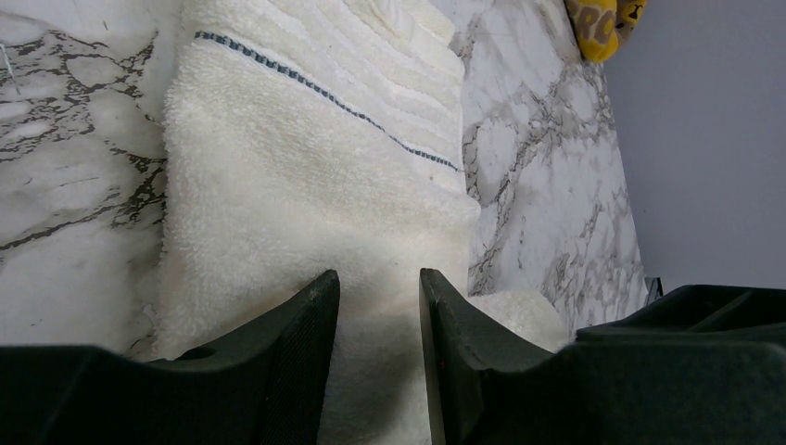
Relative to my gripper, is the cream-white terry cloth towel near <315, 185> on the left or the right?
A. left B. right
A. left
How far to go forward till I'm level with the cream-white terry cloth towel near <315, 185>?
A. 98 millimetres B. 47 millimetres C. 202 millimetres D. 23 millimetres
D. 23 millimetres
